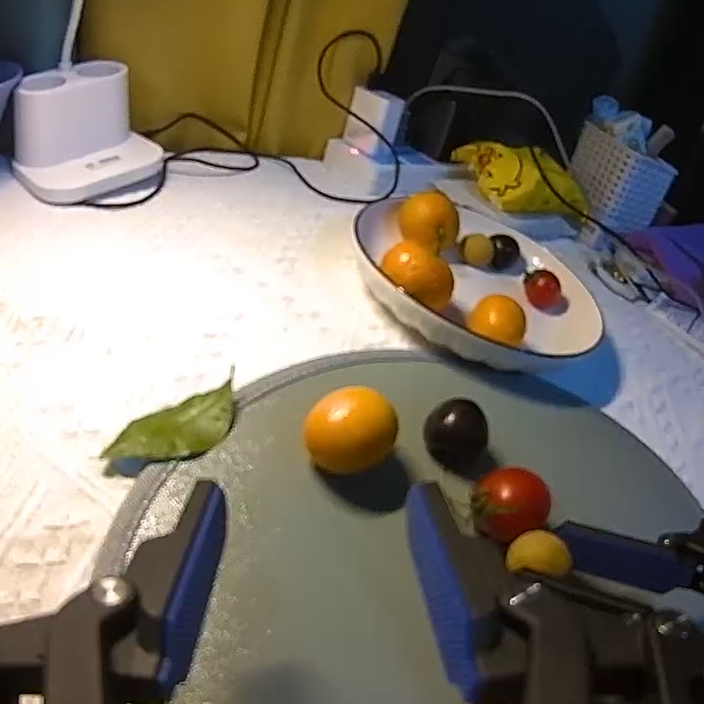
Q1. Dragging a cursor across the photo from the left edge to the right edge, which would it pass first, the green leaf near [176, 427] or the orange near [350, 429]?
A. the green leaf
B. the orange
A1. A

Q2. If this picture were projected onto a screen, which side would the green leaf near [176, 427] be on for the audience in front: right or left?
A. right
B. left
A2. B

